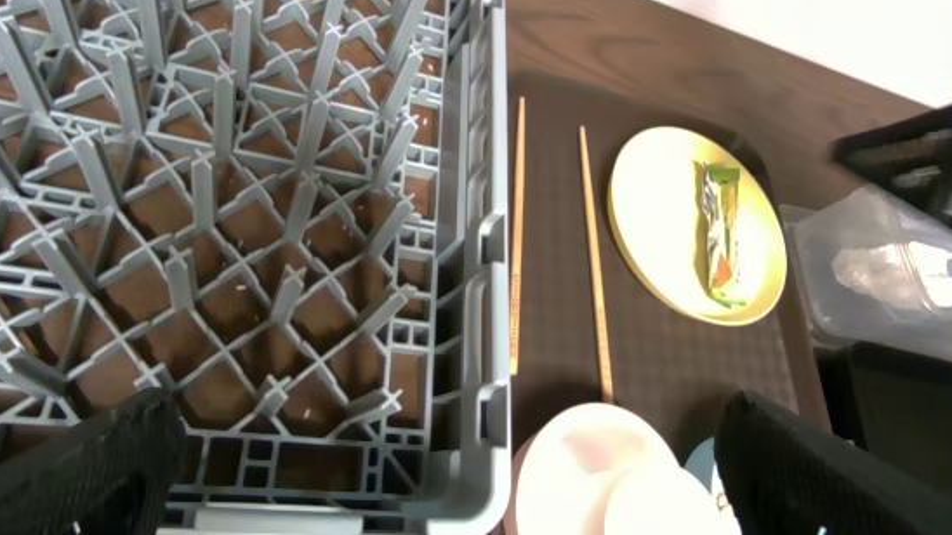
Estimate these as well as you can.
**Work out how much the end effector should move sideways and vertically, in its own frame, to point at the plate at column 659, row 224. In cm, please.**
Right: 18.8 centimetres; down: 14.4 centimetres.

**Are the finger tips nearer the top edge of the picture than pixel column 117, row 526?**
Yes.

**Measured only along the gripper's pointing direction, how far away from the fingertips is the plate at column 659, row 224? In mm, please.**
Around 368 millimetres.

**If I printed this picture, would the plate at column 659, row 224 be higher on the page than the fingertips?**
Yes.

